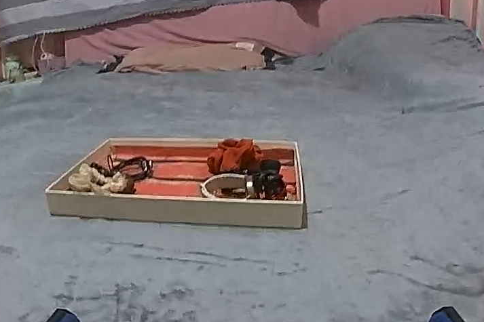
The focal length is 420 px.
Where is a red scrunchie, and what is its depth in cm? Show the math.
Pixel: (234, 154)
Opposite edges: (207, 158), (262, 153)
Apparent span = sqrt((262 - 207)^2 + (158 - 153)^2) = 55 px
Actual span: about 8.6 cm
Depth = focal length * actual span / apparent span = 420 * 8.6 / 55 = 65.7 cm
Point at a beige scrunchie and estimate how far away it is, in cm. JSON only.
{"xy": [98, 179], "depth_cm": 55.1}
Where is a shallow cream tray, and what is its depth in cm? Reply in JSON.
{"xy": [176, 209], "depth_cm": 49.3}
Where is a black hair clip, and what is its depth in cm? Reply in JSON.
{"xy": [268, 179], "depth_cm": 55.7}
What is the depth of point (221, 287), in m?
0.38
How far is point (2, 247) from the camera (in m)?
0.43
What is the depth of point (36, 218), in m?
0.50
